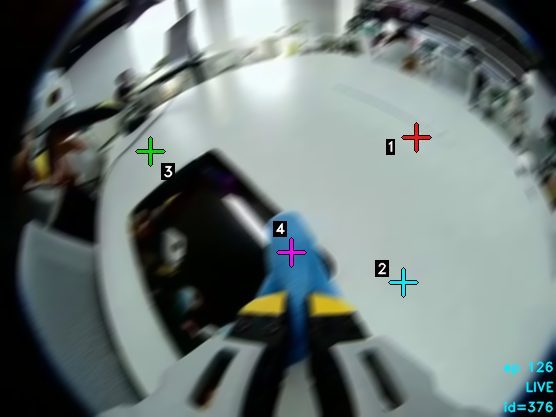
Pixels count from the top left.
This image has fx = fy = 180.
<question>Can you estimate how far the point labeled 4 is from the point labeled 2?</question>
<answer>Around 10.3 centimetres, point to point.</answer>
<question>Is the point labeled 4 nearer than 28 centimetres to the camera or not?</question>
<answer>Yes.</answer>
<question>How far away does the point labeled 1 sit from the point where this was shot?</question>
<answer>Somewhere near 23.3 centimetres.</answer>
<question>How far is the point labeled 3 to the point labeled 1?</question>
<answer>Estimated: 48.6 centimetres.</answer>
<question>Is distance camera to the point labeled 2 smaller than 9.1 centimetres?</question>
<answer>No.</answer>
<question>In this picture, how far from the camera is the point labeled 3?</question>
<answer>The depth is 27.3 centimetres.</answer>
